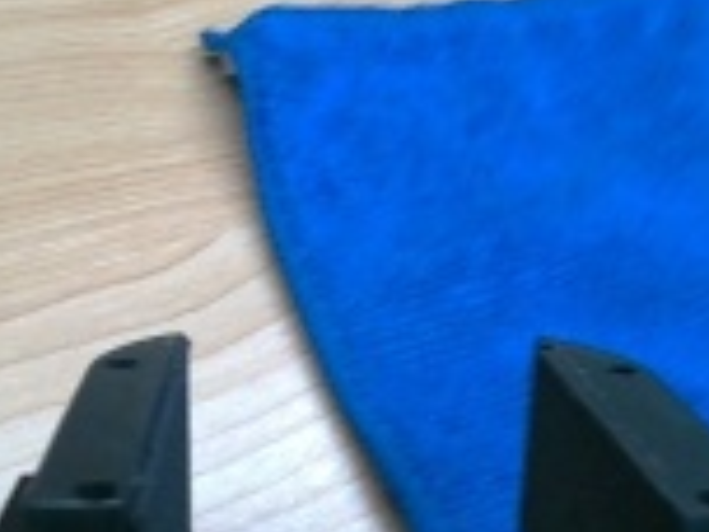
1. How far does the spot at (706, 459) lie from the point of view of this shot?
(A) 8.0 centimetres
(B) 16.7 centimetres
A
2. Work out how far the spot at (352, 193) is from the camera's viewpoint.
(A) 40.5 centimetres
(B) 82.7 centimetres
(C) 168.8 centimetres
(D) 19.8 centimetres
D
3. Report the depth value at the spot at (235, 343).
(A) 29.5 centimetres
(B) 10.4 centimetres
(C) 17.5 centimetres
C
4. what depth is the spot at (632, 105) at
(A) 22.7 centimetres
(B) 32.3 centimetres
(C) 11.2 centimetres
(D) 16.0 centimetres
A
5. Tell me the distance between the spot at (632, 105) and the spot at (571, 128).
1.7 centimetres
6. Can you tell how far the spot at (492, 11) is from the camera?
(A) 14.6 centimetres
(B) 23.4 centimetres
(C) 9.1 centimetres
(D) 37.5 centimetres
B
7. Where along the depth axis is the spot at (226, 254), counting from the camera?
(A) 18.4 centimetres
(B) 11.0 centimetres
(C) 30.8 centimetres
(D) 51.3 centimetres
A
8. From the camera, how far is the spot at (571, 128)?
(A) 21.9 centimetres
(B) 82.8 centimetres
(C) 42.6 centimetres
A
